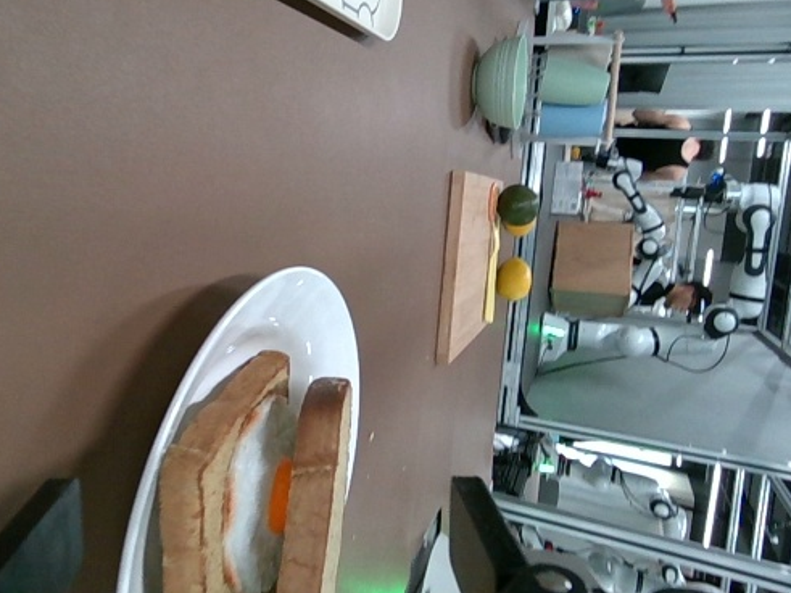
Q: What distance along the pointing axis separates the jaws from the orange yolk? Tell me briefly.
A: Approx. 11.9 cm.
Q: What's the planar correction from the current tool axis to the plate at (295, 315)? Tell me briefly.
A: 0.4 cm right and 1.5 cm up, then it's aligned.
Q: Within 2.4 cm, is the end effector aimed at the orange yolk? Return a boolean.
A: false
